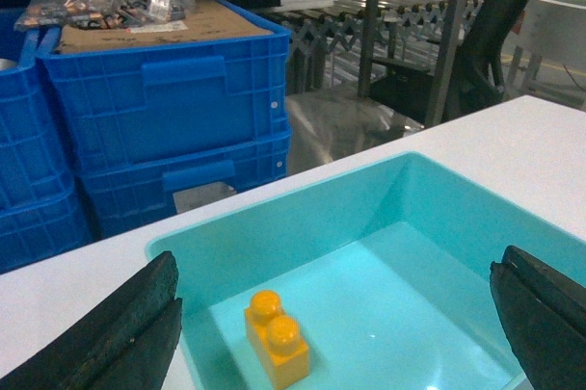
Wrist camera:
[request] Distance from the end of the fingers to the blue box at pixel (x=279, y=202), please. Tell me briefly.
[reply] 11.3 in.
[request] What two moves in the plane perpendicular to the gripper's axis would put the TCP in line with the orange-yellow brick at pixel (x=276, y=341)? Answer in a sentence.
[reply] You'd move 1.2 in to the left and 7.6 in down.
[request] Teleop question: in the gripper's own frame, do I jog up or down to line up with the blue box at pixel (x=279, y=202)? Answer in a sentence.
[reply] In the tool frame, pointing straight at the blue box at pixel (x=279, y=202) requires the gripper to move down.
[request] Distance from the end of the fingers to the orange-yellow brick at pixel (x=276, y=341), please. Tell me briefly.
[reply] 8.9 in.
